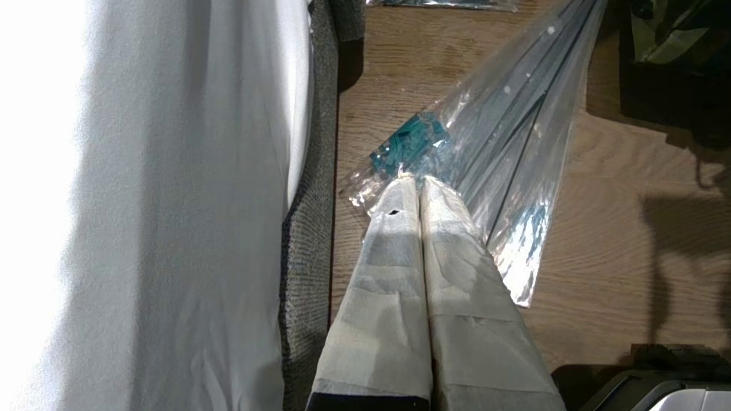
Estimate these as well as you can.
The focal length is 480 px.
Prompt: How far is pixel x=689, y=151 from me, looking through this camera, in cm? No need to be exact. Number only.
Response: 68

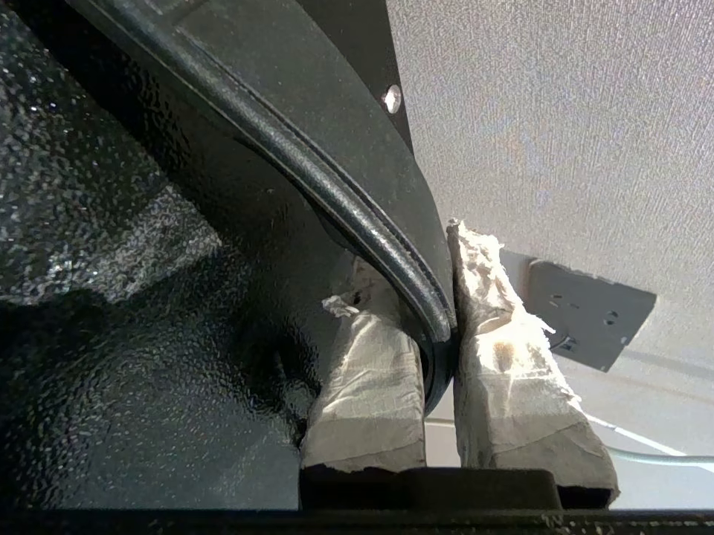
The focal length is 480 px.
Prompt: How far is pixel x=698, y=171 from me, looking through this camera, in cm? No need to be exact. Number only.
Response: 23

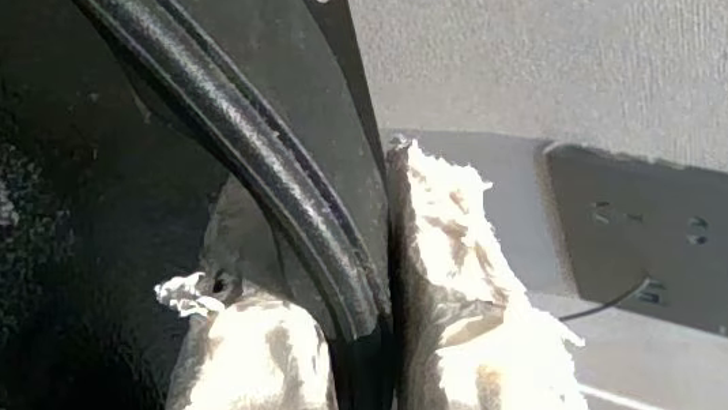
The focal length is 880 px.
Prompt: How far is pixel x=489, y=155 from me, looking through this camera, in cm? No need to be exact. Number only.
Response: 48

